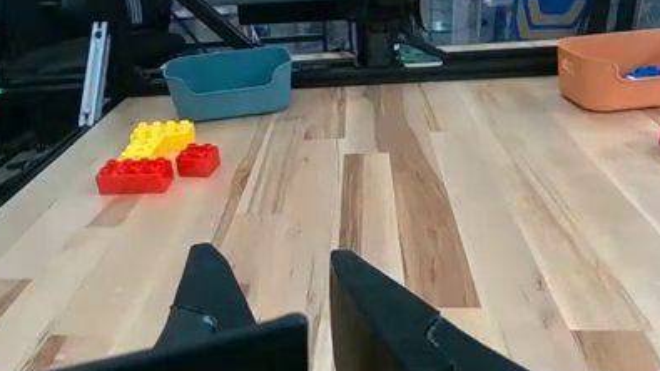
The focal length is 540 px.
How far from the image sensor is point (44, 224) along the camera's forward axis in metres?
0.447

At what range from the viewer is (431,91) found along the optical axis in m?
0.699

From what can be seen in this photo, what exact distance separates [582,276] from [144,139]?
415 millimetres

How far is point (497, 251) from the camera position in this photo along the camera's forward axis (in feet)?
1.263

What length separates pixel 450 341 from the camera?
0.231 feet

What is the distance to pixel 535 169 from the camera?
1.617ft

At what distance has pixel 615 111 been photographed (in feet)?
1.973

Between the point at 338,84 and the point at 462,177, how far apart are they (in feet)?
1.027

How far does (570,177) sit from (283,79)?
1.105 feet

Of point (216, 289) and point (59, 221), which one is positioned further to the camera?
point (59, 221)

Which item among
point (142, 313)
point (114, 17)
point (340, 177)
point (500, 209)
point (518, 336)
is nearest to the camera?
point (518, 336)

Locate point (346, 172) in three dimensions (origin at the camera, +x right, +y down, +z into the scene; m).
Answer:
(0.014, -0.012, 0.506)

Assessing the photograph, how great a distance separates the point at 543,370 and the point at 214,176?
331 mm

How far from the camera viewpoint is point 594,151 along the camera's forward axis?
1.697ft

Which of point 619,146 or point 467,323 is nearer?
point 467,323

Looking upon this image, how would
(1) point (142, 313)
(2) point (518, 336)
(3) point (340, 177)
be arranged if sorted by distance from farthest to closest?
(3) point (340, 177) → (1) point (142, 313) → (2) point (518, 336)

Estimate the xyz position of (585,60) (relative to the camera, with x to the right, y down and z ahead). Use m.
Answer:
(0.265, -0.130, 0.585)

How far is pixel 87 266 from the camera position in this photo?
15.29 inches

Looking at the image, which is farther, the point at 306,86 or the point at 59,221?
the point at 306,86

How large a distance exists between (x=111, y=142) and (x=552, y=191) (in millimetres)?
464

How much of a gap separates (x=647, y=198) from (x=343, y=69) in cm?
42.9

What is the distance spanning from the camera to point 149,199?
478mm

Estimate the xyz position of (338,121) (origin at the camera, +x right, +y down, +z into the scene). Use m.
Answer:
(0.008, -0.074, 0.627)
